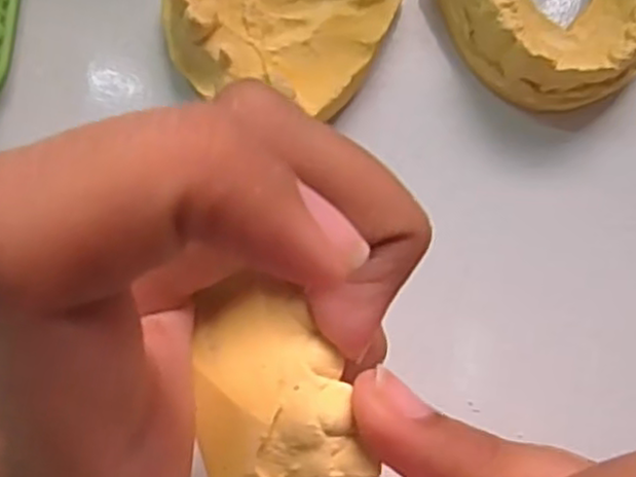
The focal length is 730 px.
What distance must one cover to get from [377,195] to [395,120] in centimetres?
11.8

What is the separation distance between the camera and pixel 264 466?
0.105 m

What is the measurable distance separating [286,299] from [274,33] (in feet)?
0.400

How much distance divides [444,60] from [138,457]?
16.7 cm

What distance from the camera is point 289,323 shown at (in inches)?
4.38

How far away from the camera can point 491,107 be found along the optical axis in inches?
8.60

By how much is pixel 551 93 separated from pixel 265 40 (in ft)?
0.264

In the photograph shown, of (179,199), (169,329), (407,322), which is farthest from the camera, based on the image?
(407,322)

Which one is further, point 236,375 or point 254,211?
point 236,375

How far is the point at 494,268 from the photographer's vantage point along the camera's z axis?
0.213 meters

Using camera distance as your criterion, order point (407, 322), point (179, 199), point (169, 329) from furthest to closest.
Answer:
point (407, 322) > point (169, 329) > point (179, 199)

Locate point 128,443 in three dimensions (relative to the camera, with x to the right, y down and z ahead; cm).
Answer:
(-2.3, 2.5, 8.5)

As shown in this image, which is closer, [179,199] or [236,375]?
[179,199]

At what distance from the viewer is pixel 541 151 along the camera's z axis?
21.7 cm

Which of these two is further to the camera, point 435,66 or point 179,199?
point 435,66

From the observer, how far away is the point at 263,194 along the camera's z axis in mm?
69

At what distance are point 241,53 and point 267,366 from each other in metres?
0.121

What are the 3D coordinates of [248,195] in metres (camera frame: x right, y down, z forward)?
(-0.006, -0.004, 0.068)

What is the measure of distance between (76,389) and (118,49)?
6.35 inches

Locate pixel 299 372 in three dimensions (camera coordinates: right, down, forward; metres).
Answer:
(-0.003, 0.020, 0.108)

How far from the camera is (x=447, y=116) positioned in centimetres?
21.8

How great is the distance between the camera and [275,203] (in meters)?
0.070

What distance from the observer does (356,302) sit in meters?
0.106
